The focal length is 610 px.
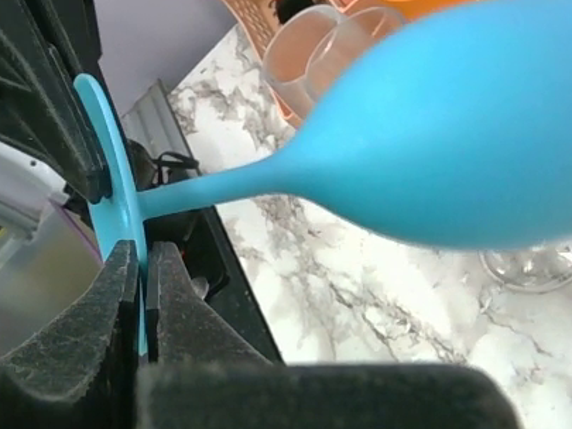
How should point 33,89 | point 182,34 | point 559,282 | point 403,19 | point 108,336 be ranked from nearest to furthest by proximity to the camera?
point 108,336, point 33,89, point 403,19, point 559,282, point 182,34

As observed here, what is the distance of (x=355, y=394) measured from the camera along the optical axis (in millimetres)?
34

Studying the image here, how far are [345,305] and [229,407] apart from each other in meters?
0.468

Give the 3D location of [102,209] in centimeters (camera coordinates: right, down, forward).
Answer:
(-5.3, -0.1, 17.0)

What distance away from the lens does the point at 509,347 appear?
408mm

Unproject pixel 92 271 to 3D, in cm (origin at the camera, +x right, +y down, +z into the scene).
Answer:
(-23.9, 7.2, 73.5)

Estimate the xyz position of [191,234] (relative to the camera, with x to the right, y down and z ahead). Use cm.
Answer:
(-10.0, 2.2, 64.0)

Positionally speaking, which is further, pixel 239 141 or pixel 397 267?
pixel 239 141

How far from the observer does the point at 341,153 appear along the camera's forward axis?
0.175 metres

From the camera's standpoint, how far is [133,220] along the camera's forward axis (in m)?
0.146

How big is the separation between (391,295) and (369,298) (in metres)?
0.019

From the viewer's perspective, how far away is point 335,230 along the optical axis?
0.535m

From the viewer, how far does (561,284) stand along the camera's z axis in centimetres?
40.7

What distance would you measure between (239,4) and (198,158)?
179 mm

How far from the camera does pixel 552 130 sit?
0.561 ft

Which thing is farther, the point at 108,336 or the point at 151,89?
the point at 151,89

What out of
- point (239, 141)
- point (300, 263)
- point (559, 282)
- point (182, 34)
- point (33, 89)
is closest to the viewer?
point (33, 89)

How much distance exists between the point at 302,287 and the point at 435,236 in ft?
1.145

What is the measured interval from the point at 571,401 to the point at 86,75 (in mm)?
331

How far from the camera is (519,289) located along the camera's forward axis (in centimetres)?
42.0

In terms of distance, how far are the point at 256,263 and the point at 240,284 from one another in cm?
2.4

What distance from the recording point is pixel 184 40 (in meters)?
0.828

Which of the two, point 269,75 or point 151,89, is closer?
point 269,75
